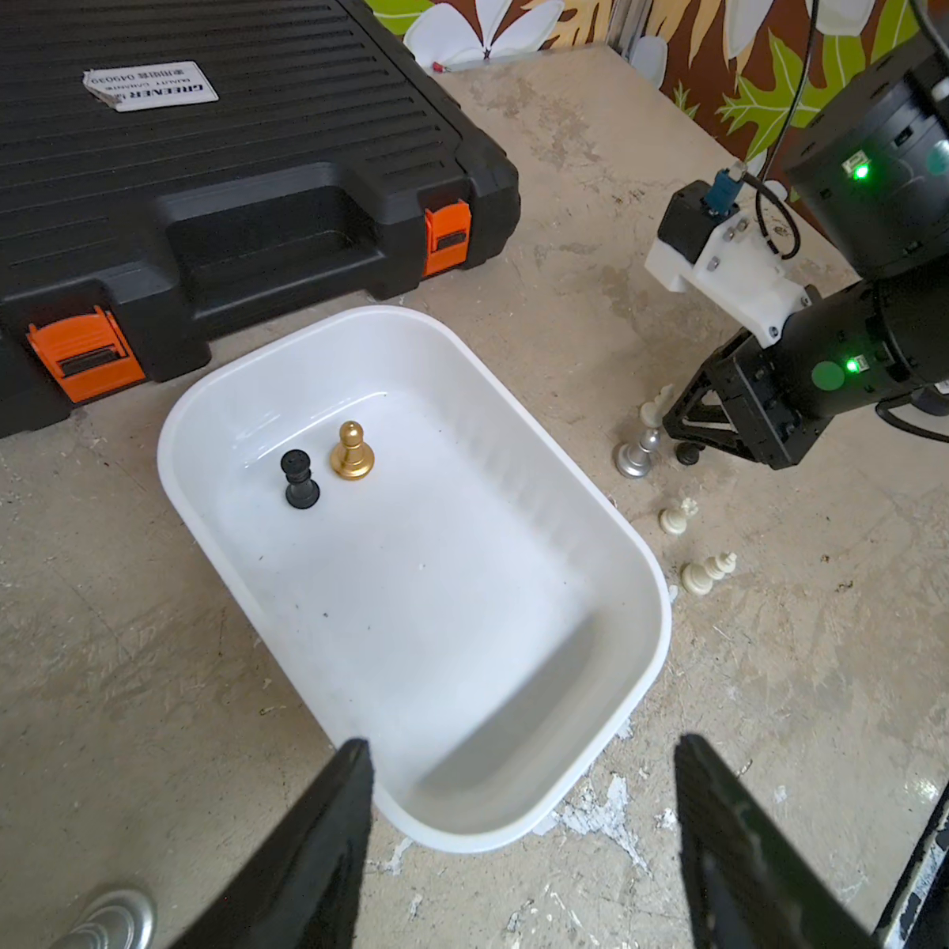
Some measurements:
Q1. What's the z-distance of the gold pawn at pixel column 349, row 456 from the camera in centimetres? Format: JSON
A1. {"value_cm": 31.3}

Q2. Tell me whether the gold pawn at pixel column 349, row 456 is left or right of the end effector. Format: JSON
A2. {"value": "left"}

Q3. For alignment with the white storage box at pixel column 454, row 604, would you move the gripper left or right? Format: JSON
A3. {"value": "left"}

